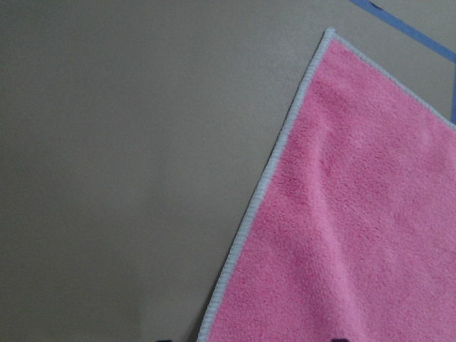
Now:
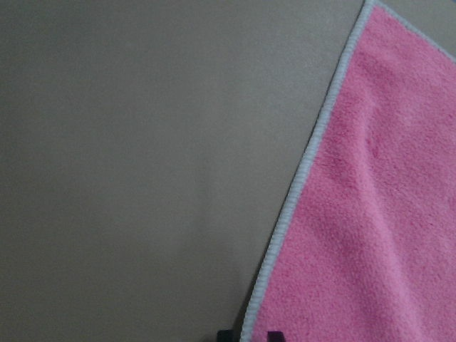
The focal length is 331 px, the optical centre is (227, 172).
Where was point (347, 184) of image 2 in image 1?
[300, 200]
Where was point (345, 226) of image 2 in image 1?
[298, 238]
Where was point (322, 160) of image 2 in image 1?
[279, 179]
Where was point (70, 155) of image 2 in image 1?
[48, 173]
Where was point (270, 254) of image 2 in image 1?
[229, 263]
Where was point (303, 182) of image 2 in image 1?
[261, 199]
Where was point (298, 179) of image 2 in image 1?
[257, 196]
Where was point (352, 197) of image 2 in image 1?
[303, 213]
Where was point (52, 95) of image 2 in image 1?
[33, 119]
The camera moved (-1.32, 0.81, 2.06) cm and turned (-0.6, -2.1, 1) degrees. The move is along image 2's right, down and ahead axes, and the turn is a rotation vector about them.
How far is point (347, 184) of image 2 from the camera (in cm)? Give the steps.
Same point in image 1: (300, 200)
Lens distortion: small
Without the rotation = (300, 200) rotated by (0.6, 2.1, -1) degrees = (313, 195)
Parallax in x = 313 - 347 = -34 px
Pixels from centre = 313 - 227 = 86 px
Depth = (focal length * move right - pixels from centre * move ahead) / parallax = (331 * (-1.32) - 86 * 2.06) / (-34) = (-436.92 - 177.16) / (-34) = -614.08 / (-34) = 18.1 cm
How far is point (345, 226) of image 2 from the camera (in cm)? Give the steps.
Same point in image 1: (298, 238)
Lens distortion: small
Without the rotation = (298, 238) rotated by (0.6, 2.1, -1) degrees = (312, 234)
Parallax in x = 312 - 345 = -33 px
Pixels from centre = 312 - 227 = 85 px
Depth = (focal length * move right - pixels from centre * move ahead) / parallax = (331 * (-1.32) - 85 * 2.06) / (-33) = (-436.92 - 175.1) / (-33) = -612.02 / (-33) = 18.5 cm
